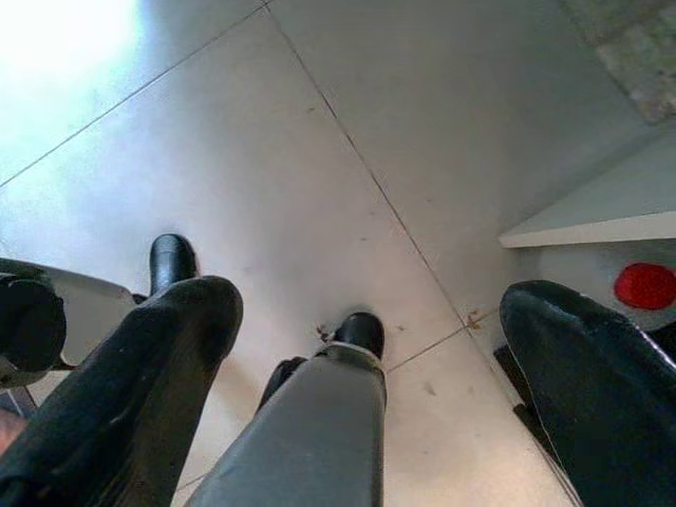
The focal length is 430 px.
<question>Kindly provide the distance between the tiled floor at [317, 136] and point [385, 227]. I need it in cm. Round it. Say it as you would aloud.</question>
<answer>Sixteen centimetres</answer>
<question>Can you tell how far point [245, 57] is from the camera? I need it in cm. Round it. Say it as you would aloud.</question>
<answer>Sixty-one centimetres</answer>
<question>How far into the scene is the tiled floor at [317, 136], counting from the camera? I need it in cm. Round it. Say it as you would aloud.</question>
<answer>Sixty-one centimetres</answer>
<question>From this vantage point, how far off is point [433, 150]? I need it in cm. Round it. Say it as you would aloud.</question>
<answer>Sixty centimetres</answer>
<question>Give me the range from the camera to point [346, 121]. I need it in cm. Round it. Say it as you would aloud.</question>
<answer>Sixty-one centimetres</answer>
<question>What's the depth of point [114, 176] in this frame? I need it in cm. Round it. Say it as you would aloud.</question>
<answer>Sixty-three centimetres</answer>
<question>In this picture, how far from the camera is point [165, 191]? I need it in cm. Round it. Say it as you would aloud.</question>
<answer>Sixty-two centimetres</answer>
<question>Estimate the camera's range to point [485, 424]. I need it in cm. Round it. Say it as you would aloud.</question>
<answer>Sixty-two centimetres</answer>
